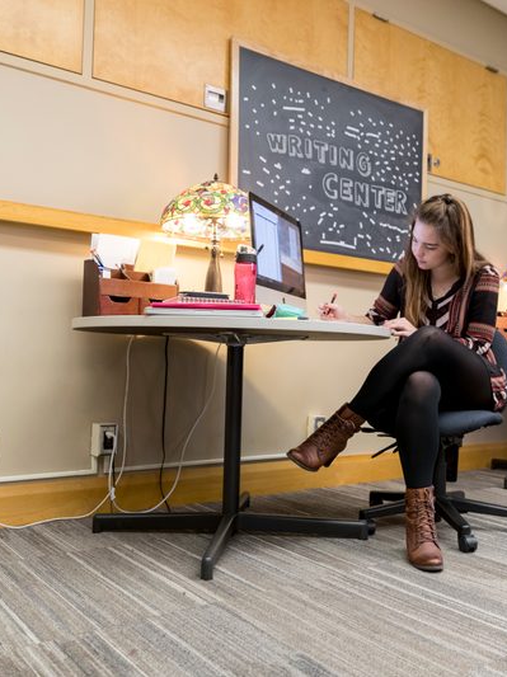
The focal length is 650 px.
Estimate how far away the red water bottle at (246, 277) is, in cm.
190.3
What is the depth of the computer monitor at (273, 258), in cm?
218.9
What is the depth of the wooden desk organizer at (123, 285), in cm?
212.9
